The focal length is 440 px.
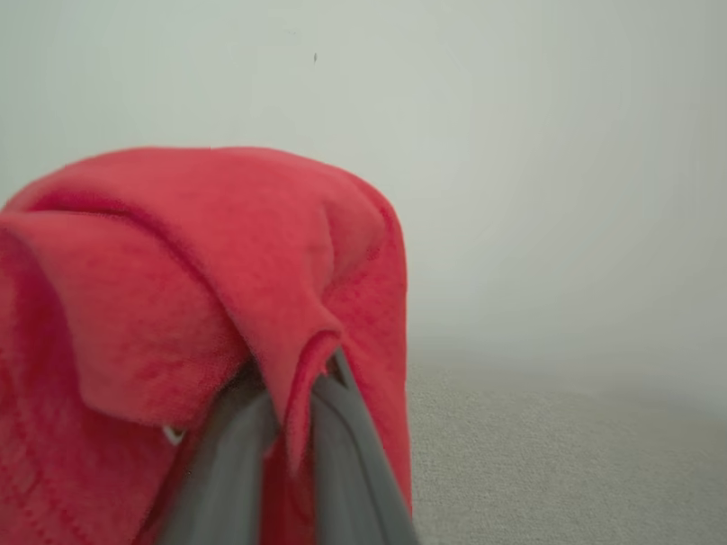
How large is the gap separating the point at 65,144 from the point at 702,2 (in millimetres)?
788

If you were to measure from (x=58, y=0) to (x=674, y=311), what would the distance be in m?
0.913

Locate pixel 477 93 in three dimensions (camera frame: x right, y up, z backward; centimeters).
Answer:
(13.5, 21.6, -56.7)

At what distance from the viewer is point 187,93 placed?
1.782ft

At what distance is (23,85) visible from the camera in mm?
522

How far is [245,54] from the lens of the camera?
53.0cm

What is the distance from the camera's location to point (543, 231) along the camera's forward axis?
25.29 inches

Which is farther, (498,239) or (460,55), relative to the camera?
(498,239)

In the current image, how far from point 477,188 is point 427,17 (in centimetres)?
21.5

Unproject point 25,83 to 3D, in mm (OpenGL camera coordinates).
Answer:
(-441, 251, -521)

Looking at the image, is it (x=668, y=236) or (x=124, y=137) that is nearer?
(x=124, y=137)

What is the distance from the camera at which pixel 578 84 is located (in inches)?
22.33

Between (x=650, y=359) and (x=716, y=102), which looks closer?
(x=716, y=102)

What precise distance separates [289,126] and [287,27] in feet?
0.366

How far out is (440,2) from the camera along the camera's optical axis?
0.523 m

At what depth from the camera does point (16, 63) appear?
0.510 meters

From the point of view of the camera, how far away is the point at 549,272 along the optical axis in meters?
0.668

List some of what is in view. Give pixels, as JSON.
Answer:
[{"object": "clothing", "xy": [127, 290]}]
